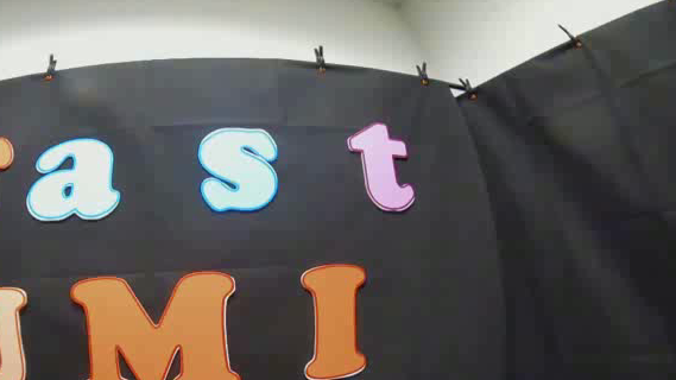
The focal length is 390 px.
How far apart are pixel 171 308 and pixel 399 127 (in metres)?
0.833

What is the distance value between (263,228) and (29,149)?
2.000ft

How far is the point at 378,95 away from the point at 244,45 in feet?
1.825

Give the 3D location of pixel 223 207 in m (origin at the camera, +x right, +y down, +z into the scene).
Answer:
(-0.244, 0.039, 0.815)

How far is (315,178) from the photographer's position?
93.5cm

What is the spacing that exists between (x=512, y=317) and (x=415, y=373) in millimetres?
375

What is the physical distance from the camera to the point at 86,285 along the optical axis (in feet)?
2.051

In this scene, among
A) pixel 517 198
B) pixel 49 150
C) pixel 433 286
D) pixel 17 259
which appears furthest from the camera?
pixel 517 198

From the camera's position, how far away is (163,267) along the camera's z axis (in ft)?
2.323

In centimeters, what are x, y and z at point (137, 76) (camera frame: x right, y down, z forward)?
(-48.8, -37.5, 89.9)

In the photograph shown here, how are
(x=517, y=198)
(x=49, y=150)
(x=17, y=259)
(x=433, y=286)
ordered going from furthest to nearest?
1. (x=517, y=198)
2. (x=433, y=286)
3. (x=49, y=150)
4. (x=17, y=259)

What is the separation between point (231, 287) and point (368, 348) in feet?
1.157

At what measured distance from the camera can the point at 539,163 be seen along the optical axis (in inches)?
43.02

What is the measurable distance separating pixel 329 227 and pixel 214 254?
0.899ft

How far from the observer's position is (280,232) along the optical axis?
83.9 cm

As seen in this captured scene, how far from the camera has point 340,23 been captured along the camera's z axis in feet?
5.378

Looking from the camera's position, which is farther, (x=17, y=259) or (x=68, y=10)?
(x=68, y=10)

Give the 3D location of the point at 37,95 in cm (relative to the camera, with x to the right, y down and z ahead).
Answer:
(-73.5, -34.8, 78.1)

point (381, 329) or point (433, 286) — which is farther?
point (433, 286)

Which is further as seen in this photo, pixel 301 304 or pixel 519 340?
pixel 519 340

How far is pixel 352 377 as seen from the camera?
77.0 cm

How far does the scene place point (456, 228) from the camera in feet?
3.456

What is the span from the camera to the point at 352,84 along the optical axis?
1140mm
